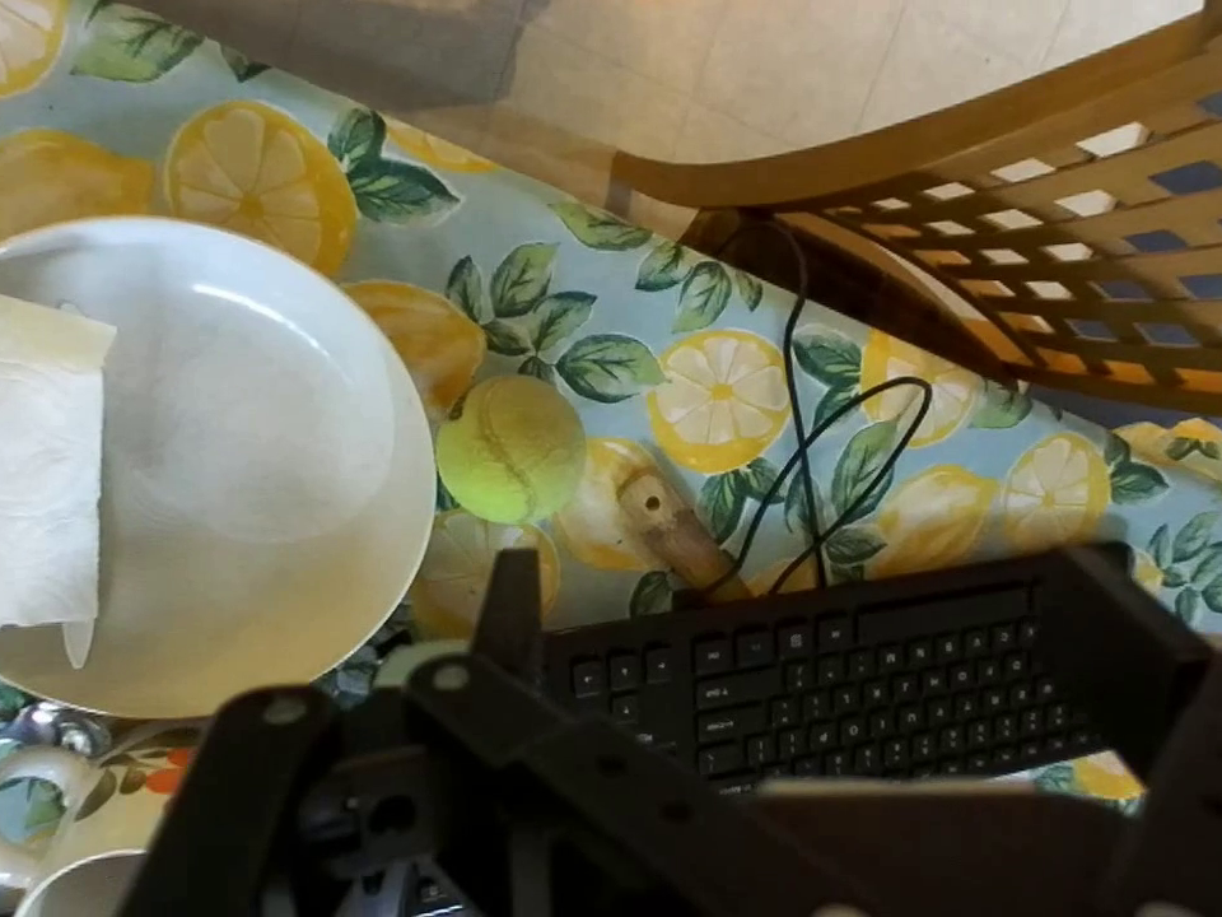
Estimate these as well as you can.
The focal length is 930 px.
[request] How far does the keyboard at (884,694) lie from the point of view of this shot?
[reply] 20.4in
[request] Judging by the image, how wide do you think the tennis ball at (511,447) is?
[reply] 2.8in
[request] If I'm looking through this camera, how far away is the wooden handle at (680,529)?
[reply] 19.1in
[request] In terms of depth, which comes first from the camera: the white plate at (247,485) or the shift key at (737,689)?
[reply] the white plate
